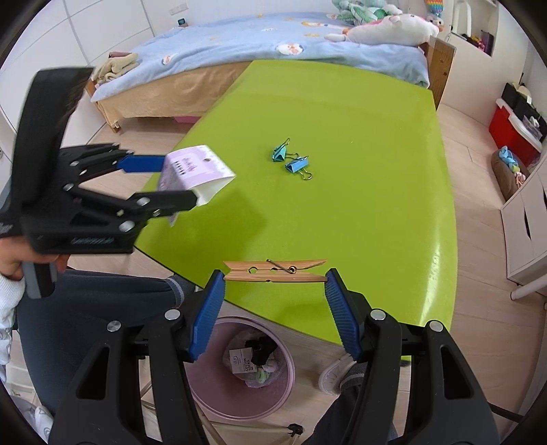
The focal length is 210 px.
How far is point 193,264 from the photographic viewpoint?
0.688ft

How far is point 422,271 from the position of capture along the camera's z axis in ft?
0.581

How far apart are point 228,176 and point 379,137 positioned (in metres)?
0.241

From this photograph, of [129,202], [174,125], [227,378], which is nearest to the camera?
[129,202]

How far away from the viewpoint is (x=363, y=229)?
0.208 m

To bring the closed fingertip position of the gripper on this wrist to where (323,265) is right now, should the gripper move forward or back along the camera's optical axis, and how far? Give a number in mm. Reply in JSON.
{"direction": "forward", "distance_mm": 66}

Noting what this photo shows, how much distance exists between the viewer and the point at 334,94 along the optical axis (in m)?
0.341

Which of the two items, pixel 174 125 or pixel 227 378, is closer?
pixel 227 378

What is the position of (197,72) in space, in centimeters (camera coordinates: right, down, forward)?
(-28.2, -55.1, 59.3)

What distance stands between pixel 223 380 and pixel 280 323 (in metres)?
0.376

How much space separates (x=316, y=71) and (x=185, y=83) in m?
0.556

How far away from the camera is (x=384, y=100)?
32.6 cm

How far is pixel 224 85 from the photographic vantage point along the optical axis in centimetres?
62.2

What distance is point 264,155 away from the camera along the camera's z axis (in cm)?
27.4

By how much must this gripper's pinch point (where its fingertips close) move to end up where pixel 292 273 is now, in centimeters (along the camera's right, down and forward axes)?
(0.9, -0.8, -1.4)

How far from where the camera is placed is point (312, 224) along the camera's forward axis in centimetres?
21.8

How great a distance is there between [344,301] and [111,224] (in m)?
0.131

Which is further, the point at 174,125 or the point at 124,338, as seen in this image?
the point at 174,125

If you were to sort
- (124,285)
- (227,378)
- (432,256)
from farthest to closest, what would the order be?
(227,378) → (124,285) → (432,256)

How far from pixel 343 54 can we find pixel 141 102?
39.31 inches

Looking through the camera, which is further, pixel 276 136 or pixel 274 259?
pixel 276 136

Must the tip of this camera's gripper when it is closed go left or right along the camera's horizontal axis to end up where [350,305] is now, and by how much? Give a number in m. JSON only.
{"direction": "right", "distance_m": 0.031}

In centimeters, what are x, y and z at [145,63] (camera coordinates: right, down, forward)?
(-71.7, -88.9, 75.8)

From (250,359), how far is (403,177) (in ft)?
1.608

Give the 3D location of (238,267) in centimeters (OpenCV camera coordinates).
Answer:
(-2.0, 2.6, 11.7)

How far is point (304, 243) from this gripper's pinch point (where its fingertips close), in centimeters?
8.6

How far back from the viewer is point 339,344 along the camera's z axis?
156mm
